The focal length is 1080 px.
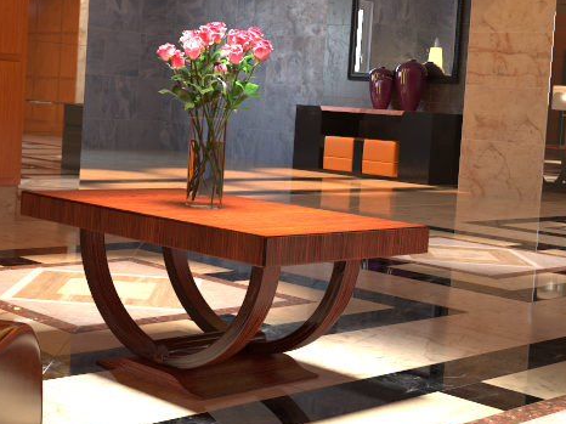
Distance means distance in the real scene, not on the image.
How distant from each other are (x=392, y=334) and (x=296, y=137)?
33.2 feet

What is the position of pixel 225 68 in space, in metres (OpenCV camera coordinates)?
(-0.19, -0.47, 3.53)

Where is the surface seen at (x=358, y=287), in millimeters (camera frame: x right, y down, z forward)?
(370, 369, 5366)

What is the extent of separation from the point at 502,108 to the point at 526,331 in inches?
299

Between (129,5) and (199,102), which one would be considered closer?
(199,102)

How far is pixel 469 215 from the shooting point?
9.50 m

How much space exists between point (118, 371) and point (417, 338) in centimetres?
134

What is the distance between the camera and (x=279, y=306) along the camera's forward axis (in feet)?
15.5

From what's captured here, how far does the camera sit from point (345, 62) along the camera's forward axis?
14.7 m

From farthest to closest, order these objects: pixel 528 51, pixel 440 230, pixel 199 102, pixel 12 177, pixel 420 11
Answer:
pixel 420 11, pixel 528 51, pixel 440 230, pixel 12 177, pixel 199 102

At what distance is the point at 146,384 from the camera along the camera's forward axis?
330cm

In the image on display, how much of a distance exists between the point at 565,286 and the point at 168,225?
11.0 feet

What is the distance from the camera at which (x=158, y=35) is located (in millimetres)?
17212

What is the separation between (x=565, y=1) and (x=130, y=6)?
7546 millimetres

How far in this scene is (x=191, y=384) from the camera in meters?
3.26

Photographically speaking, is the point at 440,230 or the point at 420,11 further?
the point at 420,11

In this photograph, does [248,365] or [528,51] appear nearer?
[248,365]

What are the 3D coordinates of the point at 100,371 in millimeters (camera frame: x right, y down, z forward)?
(-583, 506, 3418)

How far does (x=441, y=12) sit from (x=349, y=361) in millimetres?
10406

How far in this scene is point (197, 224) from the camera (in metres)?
3.01

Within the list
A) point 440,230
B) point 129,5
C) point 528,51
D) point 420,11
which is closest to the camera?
point 440,230

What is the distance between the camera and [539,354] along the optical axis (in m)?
4.15

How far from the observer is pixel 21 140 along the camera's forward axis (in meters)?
6.91
